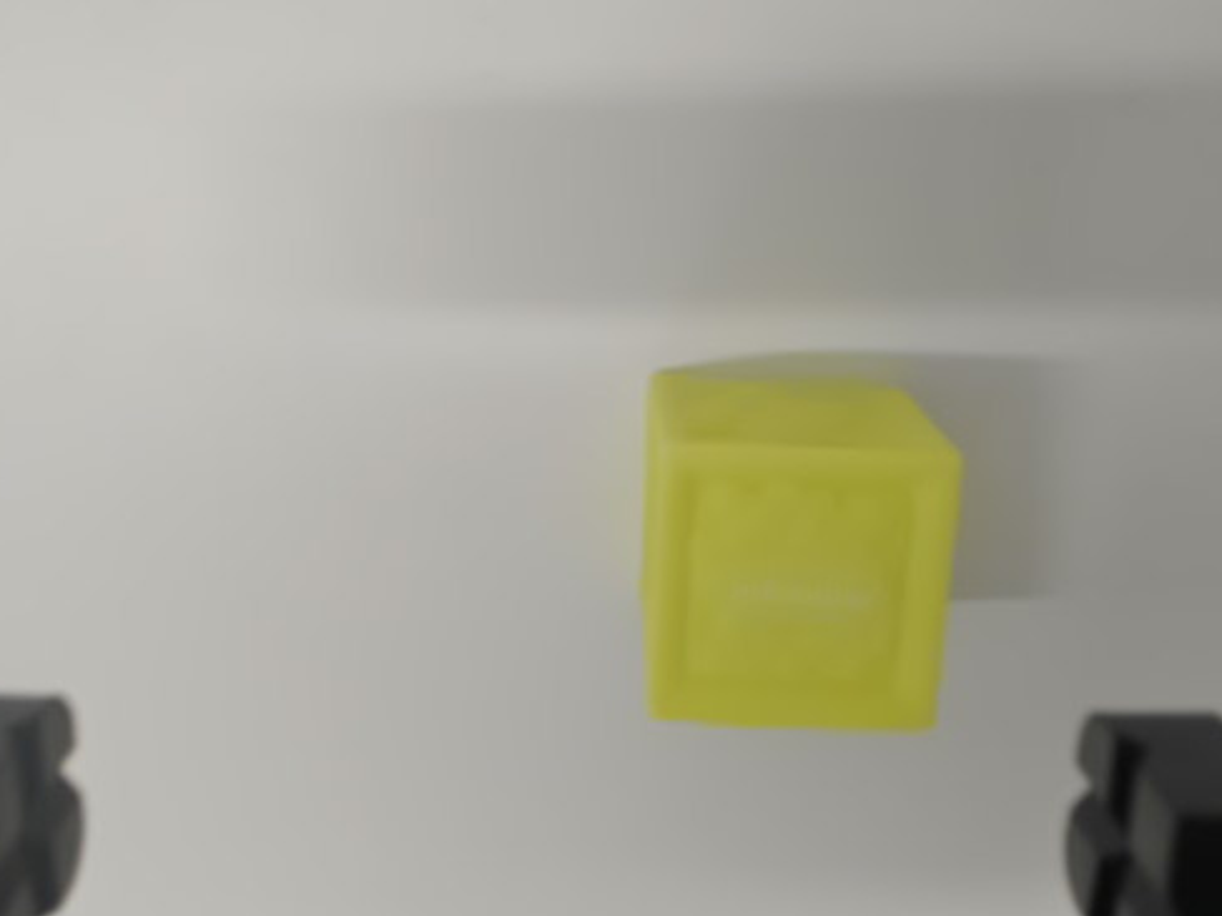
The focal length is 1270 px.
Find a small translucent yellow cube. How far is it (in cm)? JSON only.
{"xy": [799, 493], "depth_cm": 22.7}
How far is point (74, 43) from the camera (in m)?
0.256
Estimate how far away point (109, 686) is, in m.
0.293
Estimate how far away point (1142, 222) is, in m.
0.261
